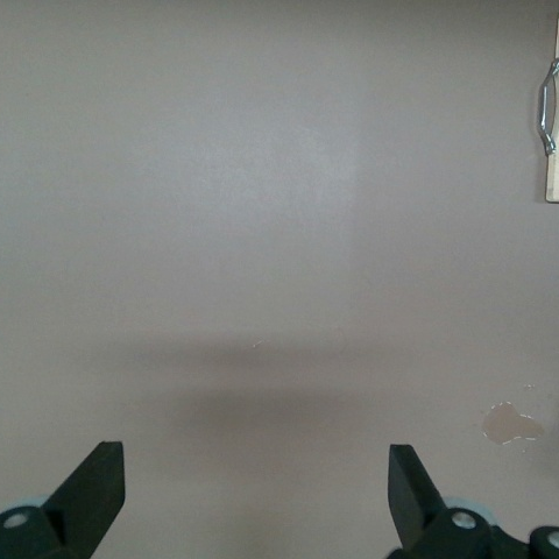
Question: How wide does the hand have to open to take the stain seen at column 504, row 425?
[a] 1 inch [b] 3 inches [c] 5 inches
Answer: [b]

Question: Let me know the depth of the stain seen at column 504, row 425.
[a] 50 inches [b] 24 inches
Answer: [b]

